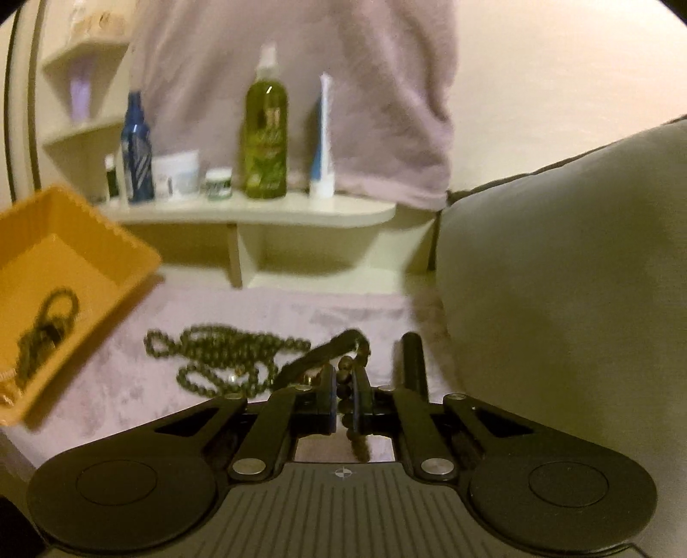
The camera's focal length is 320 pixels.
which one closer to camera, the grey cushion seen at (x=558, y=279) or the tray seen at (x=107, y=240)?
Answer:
The grey cushion
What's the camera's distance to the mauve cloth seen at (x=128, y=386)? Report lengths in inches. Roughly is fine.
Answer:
9 in
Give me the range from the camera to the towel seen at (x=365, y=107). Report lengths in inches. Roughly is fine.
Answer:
12 in
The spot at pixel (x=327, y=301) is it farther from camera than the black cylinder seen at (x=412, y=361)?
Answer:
Yep
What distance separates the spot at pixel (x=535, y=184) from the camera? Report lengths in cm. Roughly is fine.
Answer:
20 cm
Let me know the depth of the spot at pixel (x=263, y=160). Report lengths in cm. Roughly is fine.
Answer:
31 cm
